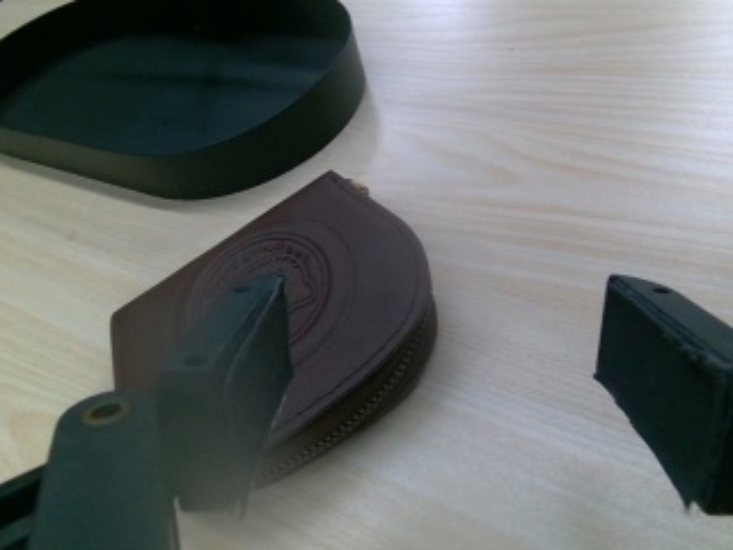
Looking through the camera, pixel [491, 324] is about 17 centimeters away.
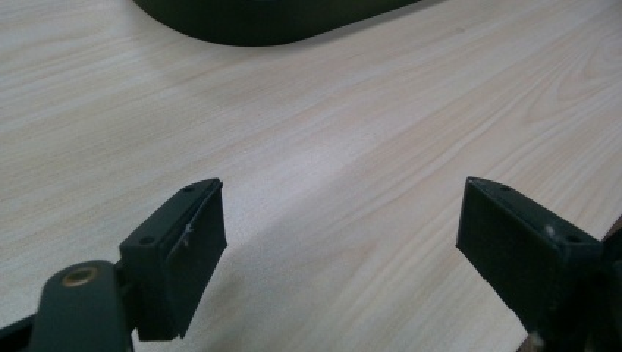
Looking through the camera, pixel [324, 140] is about 16 centimeters away.
